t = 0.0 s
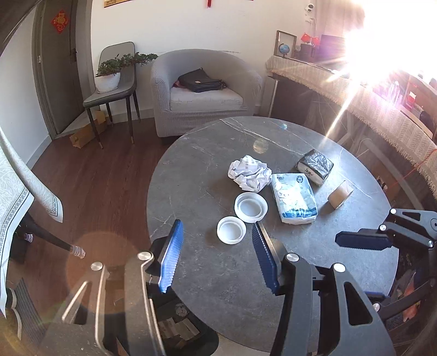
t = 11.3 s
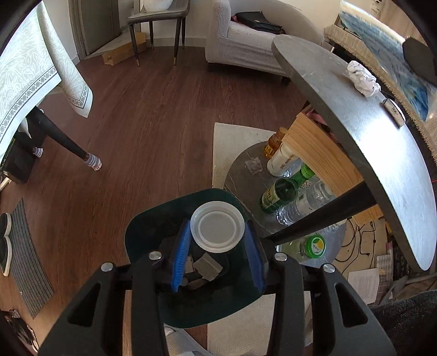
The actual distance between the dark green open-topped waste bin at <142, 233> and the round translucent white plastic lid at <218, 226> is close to 9.2 inches.
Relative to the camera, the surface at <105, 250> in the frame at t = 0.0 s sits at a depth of 24.0 inches.
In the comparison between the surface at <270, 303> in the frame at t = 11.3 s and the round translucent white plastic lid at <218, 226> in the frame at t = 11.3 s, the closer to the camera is the round translucent white plastic lid at <218, 226> in the frame at t = 11.3 s.
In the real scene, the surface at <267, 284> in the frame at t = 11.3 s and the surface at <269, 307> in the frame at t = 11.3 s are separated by 22.6 inches, point to point.
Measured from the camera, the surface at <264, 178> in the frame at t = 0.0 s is 8.2 inches away.
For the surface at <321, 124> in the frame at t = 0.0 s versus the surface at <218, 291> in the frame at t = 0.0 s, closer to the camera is the surface at <218, 291> in the frame at t = 0.0 s.
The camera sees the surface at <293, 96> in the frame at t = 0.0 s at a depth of 53.2 inches.
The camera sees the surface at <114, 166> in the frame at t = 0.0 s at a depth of 39.6 inches.
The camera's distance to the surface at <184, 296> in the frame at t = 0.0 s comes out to 5.1 inches.
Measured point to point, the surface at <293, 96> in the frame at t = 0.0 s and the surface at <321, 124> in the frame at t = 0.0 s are 15.3 inches apart.
